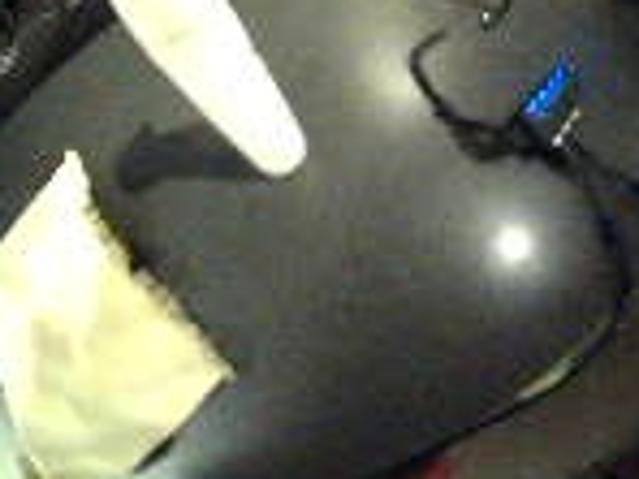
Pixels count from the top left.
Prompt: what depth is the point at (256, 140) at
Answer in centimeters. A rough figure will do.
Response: 25 cm

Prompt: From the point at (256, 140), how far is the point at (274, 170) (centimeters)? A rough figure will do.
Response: 5 cm

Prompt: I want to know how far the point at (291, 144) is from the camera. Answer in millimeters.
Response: 275 mm

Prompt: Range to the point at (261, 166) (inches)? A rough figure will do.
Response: 11 in

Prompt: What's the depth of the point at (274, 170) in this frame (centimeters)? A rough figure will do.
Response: 30 cm

